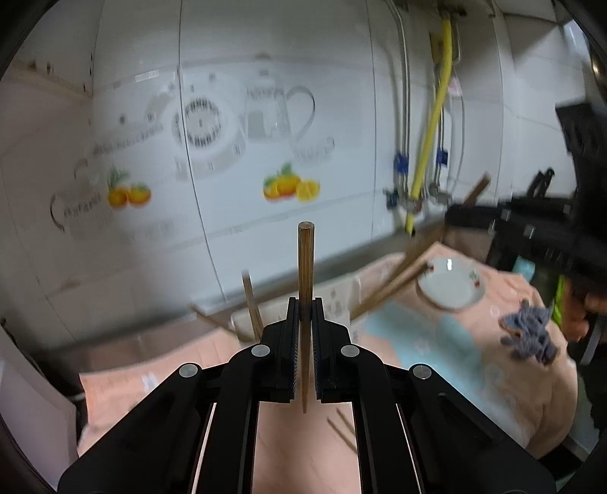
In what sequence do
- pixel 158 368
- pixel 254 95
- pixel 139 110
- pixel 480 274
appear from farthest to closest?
1. pixel 480 274
2. pixel 158 368
3. pixel 254 95
4. pixel 139 110

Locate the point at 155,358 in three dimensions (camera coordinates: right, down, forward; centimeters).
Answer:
(-26.7, 20.0, 31.7)

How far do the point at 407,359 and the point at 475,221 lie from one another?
1.059 ft

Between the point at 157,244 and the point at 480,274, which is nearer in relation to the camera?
the point at 157,244

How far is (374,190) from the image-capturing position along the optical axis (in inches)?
17.80

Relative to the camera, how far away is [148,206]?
10.15 inches

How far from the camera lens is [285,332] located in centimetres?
9.3

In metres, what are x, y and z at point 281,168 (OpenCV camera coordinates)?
(-0.036, -0.115, 0.337)

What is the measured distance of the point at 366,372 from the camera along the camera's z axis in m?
0.07

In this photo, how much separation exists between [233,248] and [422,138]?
0.47m

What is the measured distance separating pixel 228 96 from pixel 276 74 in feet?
0.26

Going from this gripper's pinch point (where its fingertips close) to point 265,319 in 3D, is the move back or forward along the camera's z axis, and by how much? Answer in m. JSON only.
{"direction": "forward", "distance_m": 0.188}

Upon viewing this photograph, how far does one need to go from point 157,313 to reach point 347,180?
0.41 metres

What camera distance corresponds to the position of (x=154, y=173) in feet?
0.81

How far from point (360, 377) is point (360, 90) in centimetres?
42.4

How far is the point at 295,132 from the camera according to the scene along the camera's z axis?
1.053 feet

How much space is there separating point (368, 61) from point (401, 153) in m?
0.20

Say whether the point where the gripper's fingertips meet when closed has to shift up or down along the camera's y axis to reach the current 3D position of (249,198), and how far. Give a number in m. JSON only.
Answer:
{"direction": "up", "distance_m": 0.103}

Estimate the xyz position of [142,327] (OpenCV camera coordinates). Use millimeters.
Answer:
(-270, 136, 300)

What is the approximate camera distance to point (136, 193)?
0.24 metres

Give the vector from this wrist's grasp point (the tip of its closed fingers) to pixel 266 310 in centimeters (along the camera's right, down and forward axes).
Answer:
(-5.5, 5.6, 18.5)

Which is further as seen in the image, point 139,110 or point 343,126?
point 343,126

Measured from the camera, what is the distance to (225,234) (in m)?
0.34

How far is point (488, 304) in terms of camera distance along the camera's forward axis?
417 mm

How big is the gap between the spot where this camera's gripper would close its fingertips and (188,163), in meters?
0.25

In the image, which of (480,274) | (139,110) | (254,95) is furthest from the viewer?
(480,274)

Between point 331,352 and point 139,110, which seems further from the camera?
point 139,110
